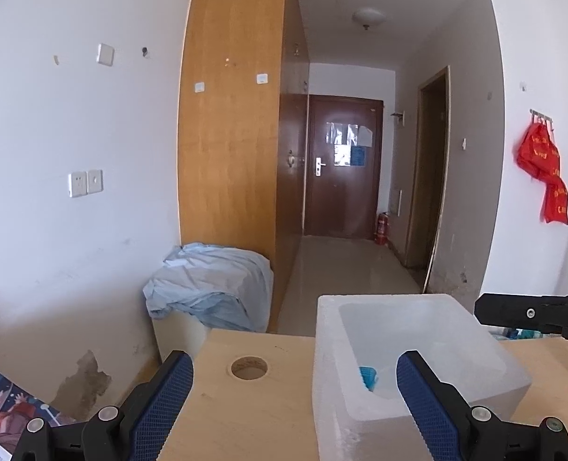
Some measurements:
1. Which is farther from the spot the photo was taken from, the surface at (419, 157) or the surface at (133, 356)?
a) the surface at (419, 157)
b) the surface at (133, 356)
a
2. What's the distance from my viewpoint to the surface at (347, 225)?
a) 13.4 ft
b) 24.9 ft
a
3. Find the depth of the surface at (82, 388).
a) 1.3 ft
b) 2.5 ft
b
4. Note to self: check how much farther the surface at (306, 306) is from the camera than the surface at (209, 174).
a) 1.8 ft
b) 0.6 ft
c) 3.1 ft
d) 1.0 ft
a
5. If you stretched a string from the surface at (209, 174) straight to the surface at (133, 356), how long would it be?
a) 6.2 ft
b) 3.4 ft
b
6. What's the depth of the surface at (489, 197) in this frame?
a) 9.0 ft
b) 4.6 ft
b
